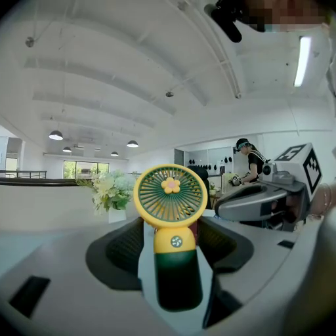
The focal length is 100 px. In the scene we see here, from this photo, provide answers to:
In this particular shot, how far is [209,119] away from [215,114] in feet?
0.847

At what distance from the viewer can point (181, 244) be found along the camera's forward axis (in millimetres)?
64

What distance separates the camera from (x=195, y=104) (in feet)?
10.916

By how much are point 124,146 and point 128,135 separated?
0.907m

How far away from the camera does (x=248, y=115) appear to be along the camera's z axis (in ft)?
7.515

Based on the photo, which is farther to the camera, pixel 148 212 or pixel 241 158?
pixel 241 158

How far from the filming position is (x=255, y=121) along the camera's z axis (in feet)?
7.134

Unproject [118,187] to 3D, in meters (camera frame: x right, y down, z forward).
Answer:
(-0.144, 0.057, 0.262)

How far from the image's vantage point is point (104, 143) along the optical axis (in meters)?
5.206

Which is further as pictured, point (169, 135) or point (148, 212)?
point (169, 135)

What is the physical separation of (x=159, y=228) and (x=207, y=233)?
4.0 cm

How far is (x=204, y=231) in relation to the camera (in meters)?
0.073

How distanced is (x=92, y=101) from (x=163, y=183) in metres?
4.427

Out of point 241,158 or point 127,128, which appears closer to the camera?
point 241,158

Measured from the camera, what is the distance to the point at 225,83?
6.779 feet

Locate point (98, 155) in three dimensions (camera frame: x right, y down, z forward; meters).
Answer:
(-4.077, -0.719, 5.069)

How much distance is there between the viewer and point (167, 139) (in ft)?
14.213

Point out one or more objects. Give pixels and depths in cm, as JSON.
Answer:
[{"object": "fan", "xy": [171, 191], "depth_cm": 9.3}]
